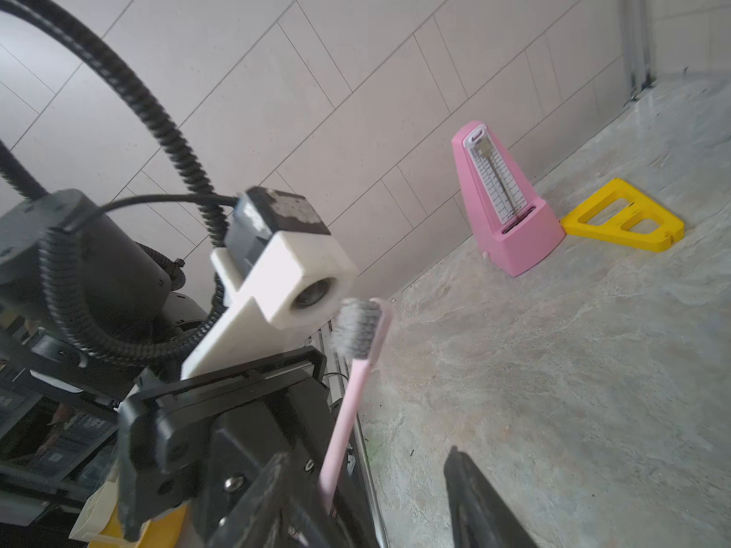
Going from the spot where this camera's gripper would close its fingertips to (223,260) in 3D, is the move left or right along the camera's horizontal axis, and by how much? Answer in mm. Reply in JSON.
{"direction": "left", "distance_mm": 63}

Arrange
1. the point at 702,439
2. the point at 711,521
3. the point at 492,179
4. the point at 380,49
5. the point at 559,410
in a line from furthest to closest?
the point at 380,49
the point at 492,179
the point at 559,410
the point at 702,439
the point at 711,521

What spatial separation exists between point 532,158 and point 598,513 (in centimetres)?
57.1

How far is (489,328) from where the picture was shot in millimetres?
445

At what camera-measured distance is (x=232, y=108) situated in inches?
19.92

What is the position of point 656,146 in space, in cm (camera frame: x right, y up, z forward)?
(43.3, 17.6, 46.1)

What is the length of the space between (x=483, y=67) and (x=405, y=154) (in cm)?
18.2

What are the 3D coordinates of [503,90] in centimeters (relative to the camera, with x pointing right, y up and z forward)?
(25.0, 30.7, 56.8)

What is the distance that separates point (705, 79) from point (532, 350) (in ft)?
1.607

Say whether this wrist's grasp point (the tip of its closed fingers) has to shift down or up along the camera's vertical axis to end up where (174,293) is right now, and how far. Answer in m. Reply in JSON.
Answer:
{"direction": "up", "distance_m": 0.042}

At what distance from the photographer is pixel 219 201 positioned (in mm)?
142

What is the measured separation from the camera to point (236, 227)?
0.424 ft

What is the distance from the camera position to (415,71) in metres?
0.530

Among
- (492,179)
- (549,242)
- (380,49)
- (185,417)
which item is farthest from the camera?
(380,49)

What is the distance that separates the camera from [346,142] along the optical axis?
0.559 metres

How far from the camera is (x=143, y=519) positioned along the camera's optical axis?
0.125m

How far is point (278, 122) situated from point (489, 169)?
1.140ft

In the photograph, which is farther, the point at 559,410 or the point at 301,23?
the point at 301,23

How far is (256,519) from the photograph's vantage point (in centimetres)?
6.6

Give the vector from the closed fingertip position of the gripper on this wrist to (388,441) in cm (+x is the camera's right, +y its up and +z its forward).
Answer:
(3.2, -17.0, 33.9)

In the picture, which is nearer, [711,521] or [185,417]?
[185,417]

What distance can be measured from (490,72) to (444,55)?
90 mm

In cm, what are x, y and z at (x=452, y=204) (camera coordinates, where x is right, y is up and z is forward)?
(18.3, 13.2, 64.6)

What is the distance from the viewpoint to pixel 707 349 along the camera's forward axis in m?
0.285

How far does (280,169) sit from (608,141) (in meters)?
0.564

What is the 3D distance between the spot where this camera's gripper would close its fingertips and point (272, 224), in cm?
8.6

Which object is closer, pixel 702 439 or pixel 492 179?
pixel 702 439
